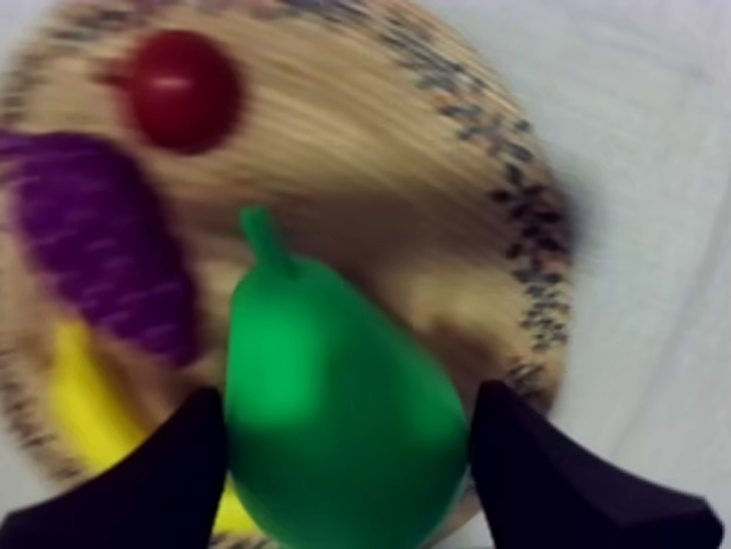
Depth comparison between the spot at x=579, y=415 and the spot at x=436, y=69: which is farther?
spot at x=579, y=415
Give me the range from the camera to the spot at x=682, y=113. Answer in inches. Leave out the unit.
8.8
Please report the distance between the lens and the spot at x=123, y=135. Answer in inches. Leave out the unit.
9.7
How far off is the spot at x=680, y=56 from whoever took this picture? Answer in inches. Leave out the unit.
8.7
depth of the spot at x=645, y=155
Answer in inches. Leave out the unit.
9.0
